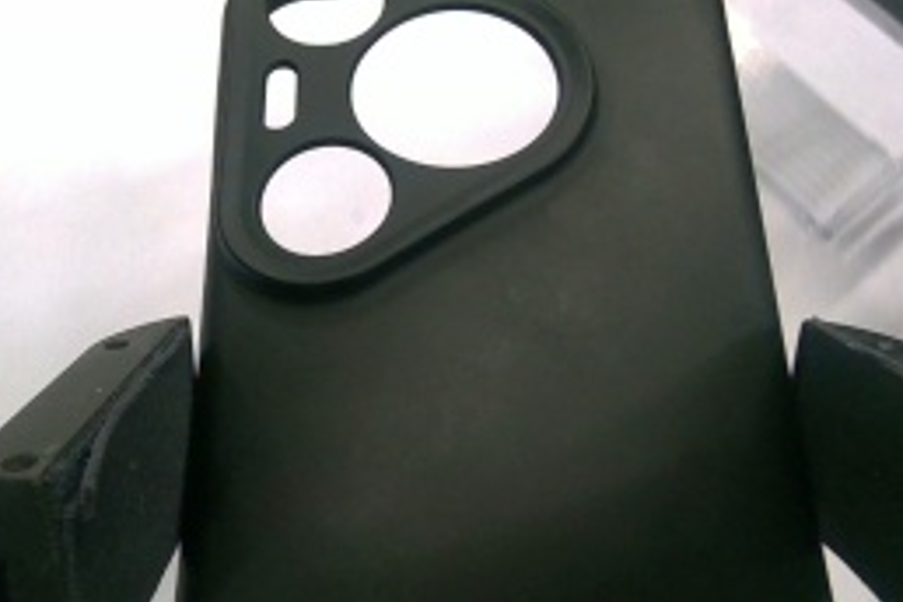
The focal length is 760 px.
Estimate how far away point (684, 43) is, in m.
0.103
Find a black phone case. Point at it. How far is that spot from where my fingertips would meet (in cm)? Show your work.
Where the fingertips would meet: at (481, 367), depth ≈ 11.2 cm
Black phone case: at (502, 568), depth ≈ 8.0 cm
Ahead = object depth - fingertip depth = 8.0 - 11.2 = -3.2 cm
Right of the fingertips ≈ 0.0 cm
Down from the fingertips ≈ 2.1 cm
Total distance = sqrt(ahead^2 + right^2 + down^2) = sqrt((-3.2)^2 + 0.0^2 + 2.1^2) = 3.8 cm
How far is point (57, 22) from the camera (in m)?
0.231
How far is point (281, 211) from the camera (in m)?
0.220
